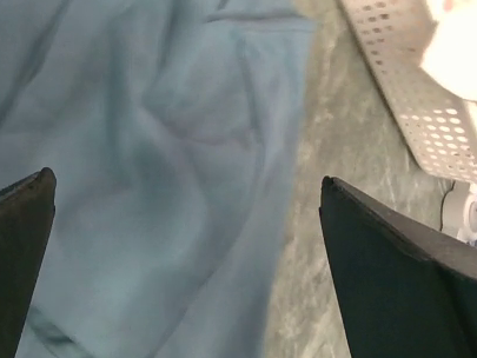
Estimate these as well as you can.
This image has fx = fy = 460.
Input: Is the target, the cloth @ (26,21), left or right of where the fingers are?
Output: Left, that's it.
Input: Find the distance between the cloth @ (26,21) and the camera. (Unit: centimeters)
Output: 21.8 centimeters, roughly.
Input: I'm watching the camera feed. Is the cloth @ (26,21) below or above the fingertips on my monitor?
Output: The cloth @ (26,21) appears above the fingertips in the photo.
